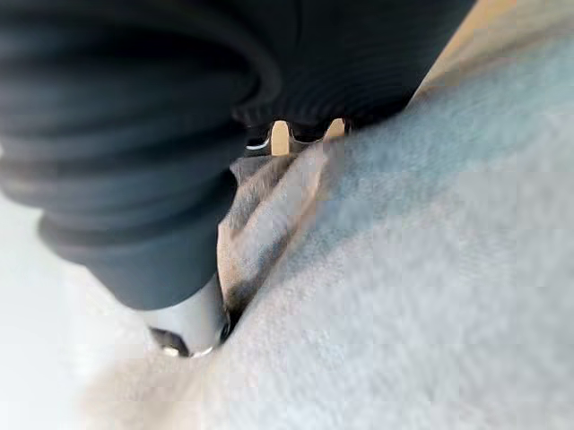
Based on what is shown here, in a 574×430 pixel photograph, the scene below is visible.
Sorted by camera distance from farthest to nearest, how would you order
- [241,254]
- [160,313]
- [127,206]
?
1. [241,254]
2. [160,313]
3. [127,206]

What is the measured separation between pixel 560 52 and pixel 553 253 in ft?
0.180

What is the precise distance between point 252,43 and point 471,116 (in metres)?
0.062

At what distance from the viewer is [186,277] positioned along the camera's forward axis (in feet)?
0.201

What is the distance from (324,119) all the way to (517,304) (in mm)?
56

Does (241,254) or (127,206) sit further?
(241,254)

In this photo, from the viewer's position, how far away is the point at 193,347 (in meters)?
0.082

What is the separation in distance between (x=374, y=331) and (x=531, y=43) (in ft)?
0.290

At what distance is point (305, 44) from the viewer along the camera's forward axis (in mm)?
47

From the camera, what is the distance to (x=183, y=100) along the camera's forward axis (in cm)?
3.9

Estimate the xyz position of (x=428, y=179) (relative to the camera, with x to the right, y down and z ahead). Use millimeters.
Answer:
(38, -12, 69)

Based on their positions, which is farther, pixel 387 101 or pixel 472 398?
pixel 387 101

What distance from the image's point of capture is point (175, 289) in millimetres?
63

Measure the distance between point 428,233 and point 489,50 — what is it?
63mm

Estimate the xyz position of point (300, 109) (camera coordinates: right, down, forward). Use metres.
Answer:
(0.005, -0.027, 0.064)

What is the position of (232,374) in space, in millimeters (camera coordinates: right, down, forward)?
(-13, 41, 76)

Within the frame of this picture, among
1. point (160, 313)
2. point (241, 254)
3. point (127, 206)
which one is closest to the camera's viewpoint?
point (127, 206)

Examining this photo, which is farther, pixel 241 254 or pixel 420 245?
pixel 241 254

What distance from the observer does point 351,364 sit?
0.061 metres

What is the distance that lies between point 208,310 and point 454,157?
0.075 metres

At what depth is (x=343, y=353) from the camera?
0.205 ft

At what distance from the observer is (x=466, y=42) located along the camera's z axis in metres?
0.090

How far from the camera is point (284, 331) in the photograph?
0.231 feet
